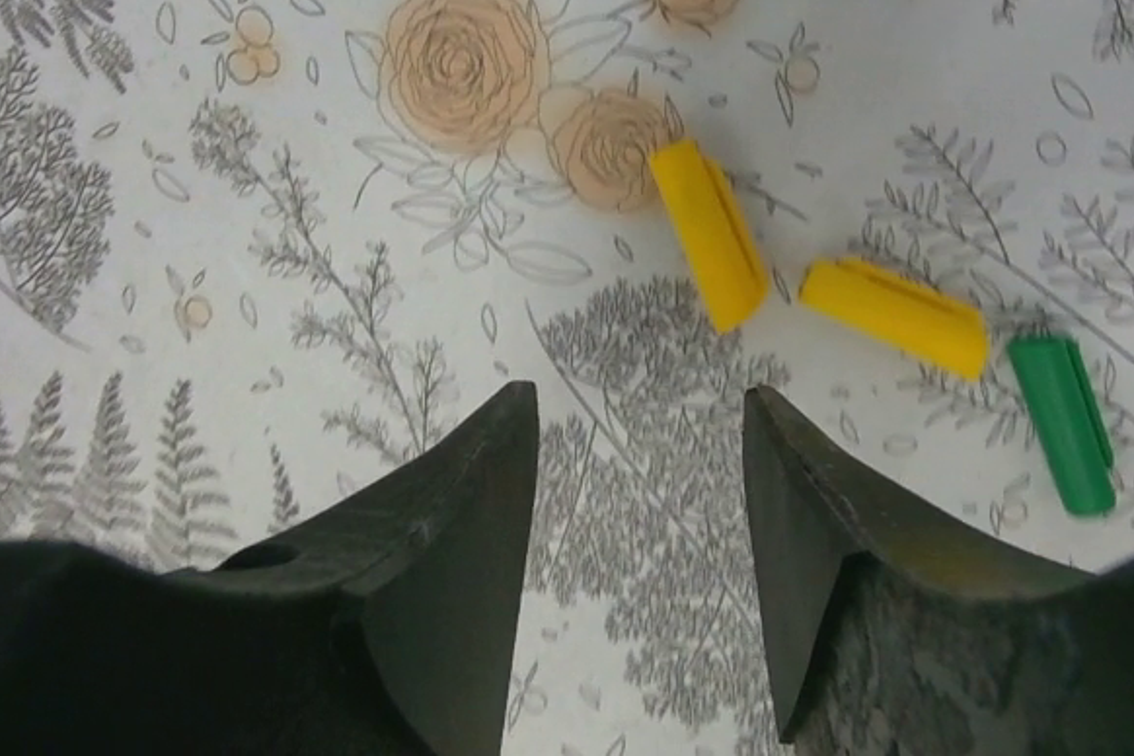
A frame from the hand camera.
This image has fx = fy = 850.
To grab the green cap at 1045,357 from the side while staying clear of the yellow pen cap at 694,191, approach from its left or right side, camera's view?
Right.
From the camera's view, the space between the green cap at 1045,357 and the yellow pen cap at 694,191 lies on which side of the green cap at 1045,357, right or left?
Left.
